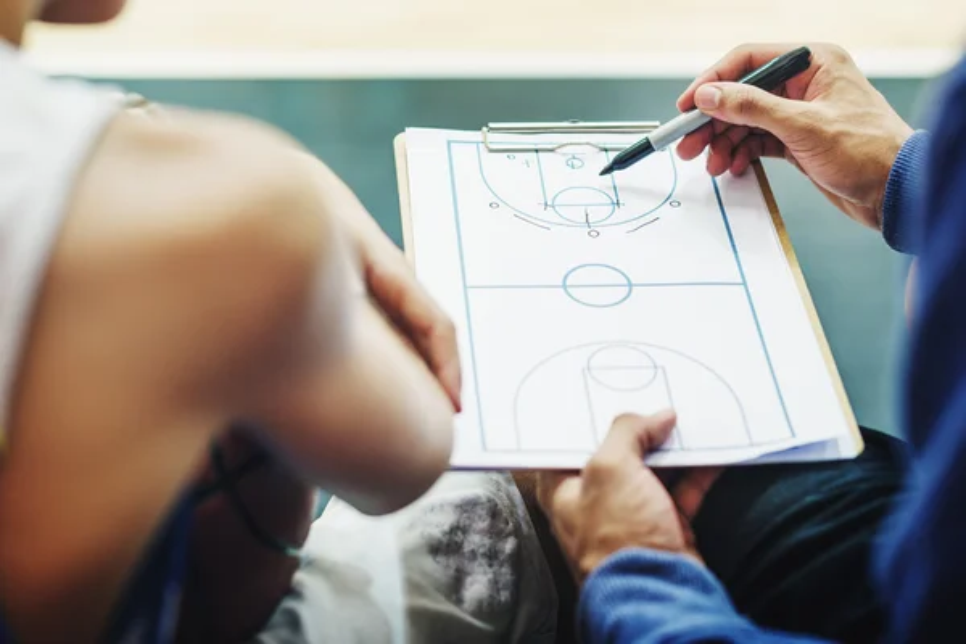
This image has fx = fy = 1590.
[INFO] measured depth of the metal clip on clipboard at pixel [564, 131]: 100.7 cm.
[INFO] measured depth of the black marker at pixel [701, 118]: 97.0 cm.
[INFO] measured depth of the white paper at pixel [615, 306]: 89.6 cm.
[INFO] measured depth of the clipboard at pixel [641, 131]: 101.0 cm.
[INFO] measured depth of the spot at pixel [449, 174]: 96.3 cm.
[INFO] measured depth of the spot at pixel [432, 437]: 77.4 cm.
